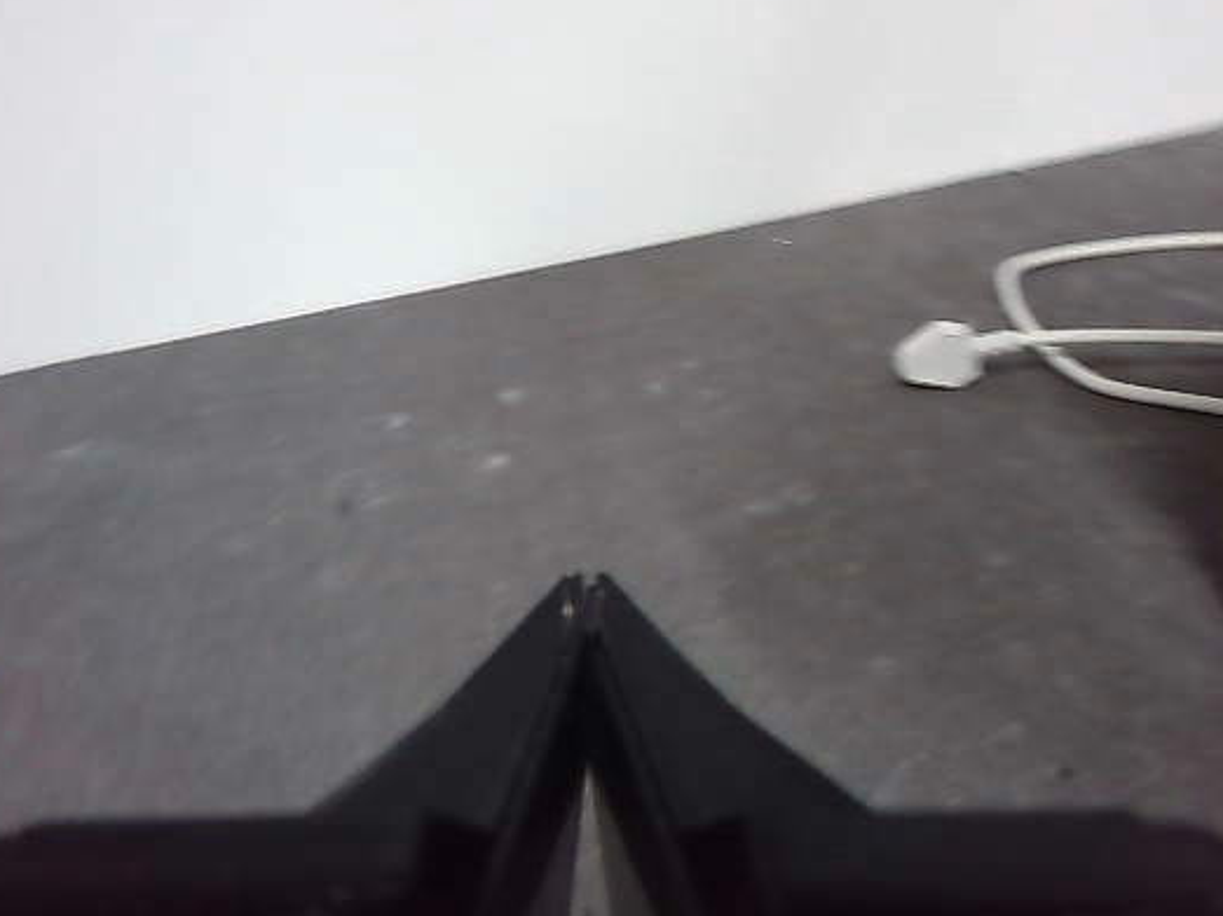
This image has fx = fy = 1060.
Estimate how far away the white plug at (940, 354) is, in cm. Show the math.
Real size ≈ 4.2 cm
Edges: (893, 354), (982, 354)
Size in the image = 982 - 893 = 89 px
Distance from the camera = focal length · real size / size in the image = 1060 · 4.2 / 89 = 50.0 cm
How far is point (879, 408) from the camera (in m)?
0.521
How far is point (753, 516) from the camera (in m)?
0.456
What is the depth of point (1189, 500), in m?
0.425
